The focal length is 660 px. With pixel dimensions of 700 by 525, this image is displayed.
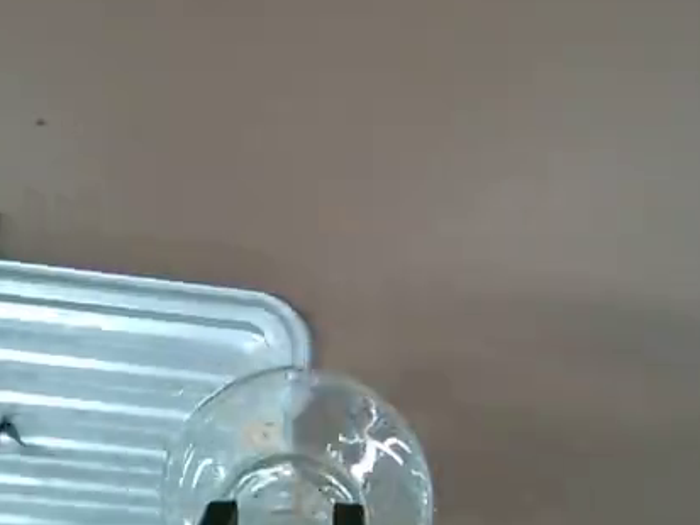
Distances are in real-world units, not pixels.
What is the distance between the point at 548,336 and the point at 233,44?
204 mm

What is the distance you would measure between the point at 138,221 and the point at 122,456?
11.2 cm

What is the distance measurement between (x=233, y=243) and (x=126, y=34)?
0.104m

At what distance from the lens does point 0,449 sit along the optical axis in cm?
29.4

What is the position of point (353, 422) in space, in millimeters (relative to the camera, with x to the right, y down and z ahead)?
(1, 49, 196)

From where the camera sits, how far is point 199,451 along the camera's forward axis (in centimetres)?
19.6

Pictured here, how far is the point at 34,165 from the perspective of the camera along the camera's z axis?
29.5 cm

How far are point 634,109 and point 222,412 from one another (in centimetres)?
25.1

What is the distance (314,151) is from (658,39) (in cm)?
17.4

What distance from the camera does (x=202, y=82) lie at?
0.997ft

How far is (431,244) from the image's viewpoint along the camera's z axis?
0.320 metres

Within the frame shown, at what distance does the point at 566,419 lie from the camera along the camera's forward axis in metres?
0.332

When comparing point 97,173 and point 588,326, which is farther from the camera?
point 588,326

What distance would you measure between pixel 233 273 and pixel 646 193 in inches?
8.10

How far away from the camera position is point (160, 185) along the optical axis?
11.92 inches

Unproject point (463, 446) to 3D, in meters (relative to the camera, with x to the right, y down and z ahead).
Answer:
(0.057, 0.093, 0.326)

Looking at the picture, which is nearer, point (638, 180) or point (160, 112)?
point (160, 112)

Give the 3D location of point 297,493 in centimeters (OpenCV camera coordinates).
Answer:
(-1.3, 5.6, 15.3)

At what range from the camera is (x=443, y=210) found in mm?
320

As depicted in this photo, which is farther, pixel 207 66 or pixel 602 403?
pixel 602 403

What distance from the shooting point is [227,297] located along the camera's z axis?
30.2 cm
